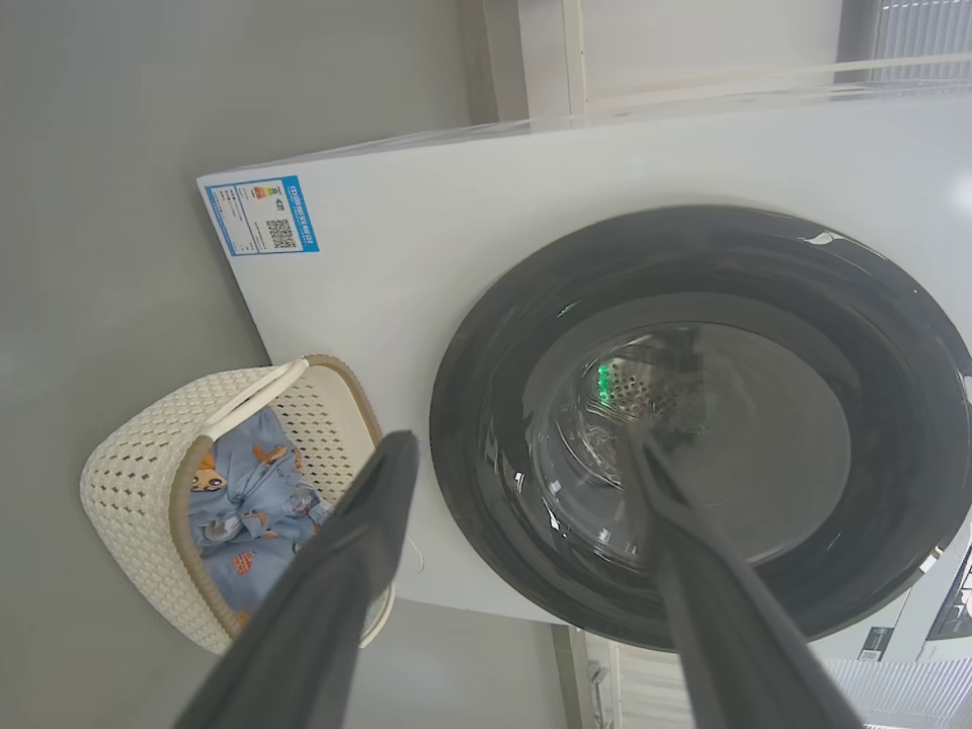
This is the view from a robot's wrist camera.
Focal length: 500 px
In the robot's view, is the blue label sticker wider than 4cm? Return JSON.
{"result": true}
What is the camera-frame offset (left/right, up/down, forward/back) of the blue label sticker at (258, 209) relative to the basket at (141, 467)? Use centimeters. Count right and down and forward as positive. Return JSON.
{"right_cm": 3.6, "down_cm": -21.2, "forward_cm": 9.5}
